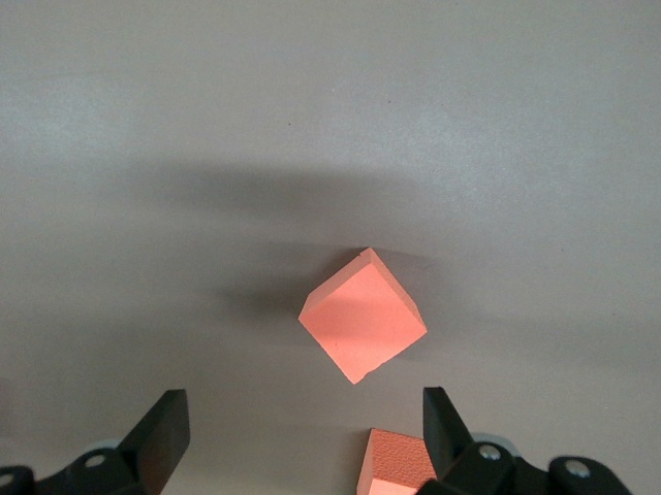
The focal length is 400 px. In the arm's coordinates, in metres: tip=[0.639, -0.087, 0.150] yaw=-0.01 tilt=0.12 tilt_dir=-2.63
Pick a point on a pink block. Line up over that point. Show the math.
Pink block: at (362, 317)
Spot straight below the gripper: (329, 315)
Error right in the image ≈ 0.020 m
Error up in the image ≈ -0.001 m
Image right, in the arm's axes = (cos(yaw), sin(yaw)) = (cos(-0.01), sin(-0.01)) = (1.000, -0.010)
Image up, in the arm's axes = (-sin(yaw), cos(yaw)) = (0.010, 1.000)
Move = error right × image right + error up × image up = 0.020 × (1.000, -0.010) + (-0.001) × (0.010, 1.000) = (0.020, -0.001) m
New position = tip + move = (0.639, -0.087) + (0.020, -0.001) = (0.659, -0.088) m
Distance to move = √(0.020² + (-0.001)²) = 0.02002 m
Already lined up (within 0.02 m)? 0.02002 ≥ 0.02, so no
